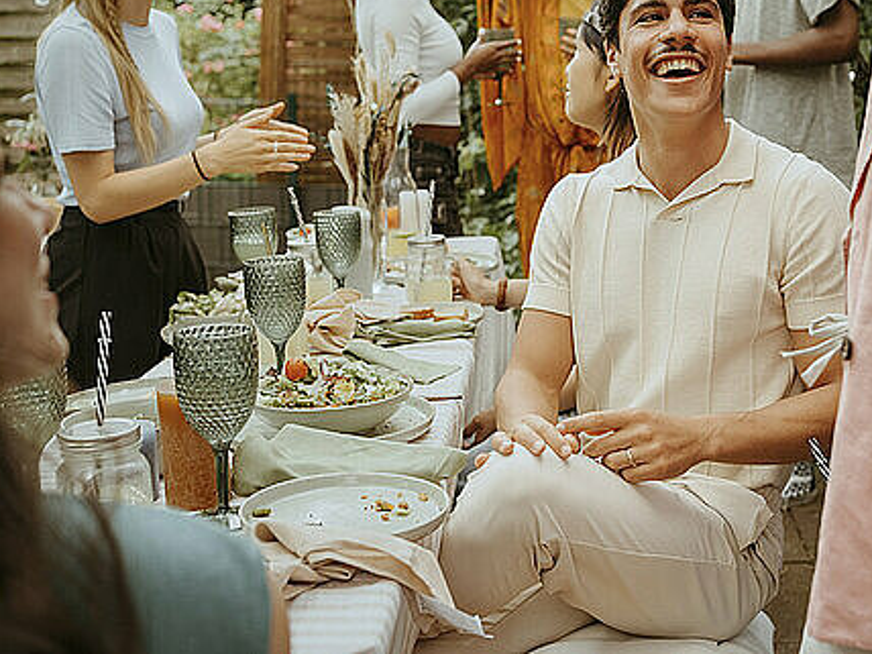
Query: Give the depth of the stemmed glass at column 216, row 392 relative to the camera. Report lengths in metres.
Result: 1.777 metres
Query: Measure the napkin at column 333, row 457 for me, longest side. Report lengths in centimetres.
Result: 24.1 centimetres
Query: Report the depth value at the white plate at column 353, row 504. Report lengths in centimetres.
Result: 187.1 centimetres
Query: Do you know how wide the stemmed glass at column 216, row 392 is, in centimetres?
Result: 7.5 centimetres
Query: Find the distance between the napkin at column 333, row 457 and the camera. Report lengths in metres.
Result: 1.977 metres
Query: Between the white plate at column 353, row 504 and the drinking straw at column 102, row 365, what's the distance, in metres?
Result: 0.281 metres
